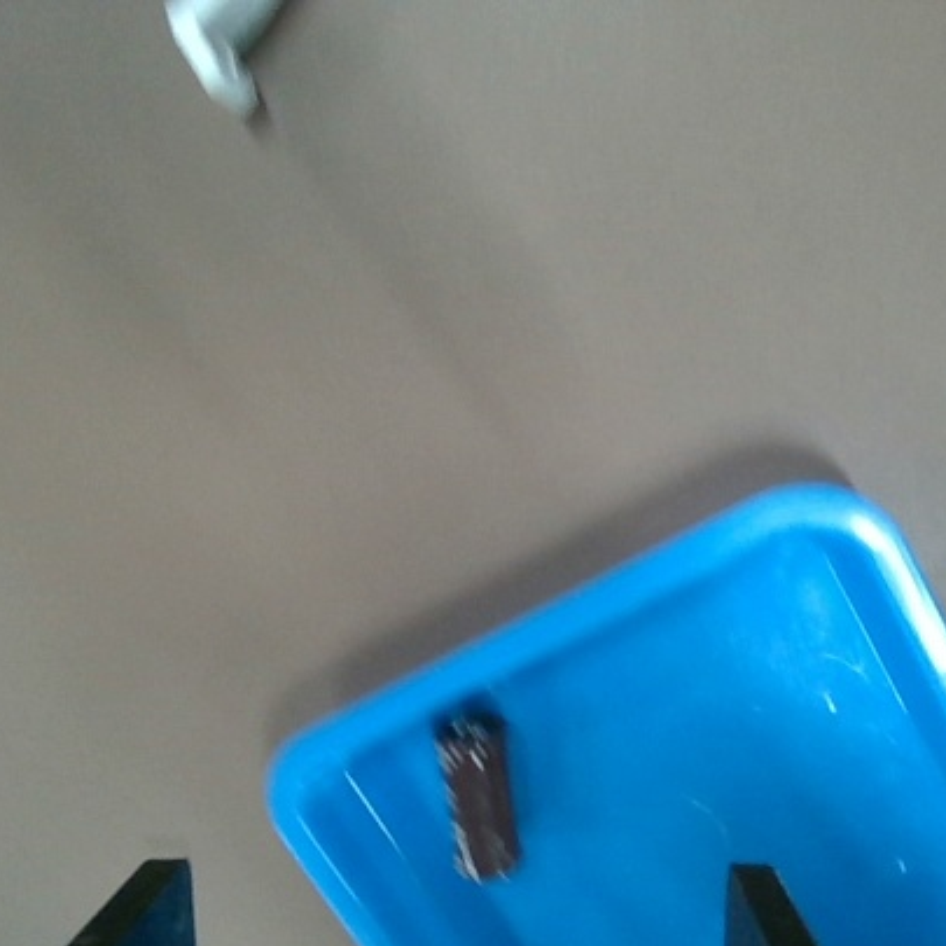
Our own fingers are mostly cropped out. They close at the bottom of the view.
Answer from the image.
In the pointing direction, the distance still to close between the jaws and the capacitor is 183 mm.
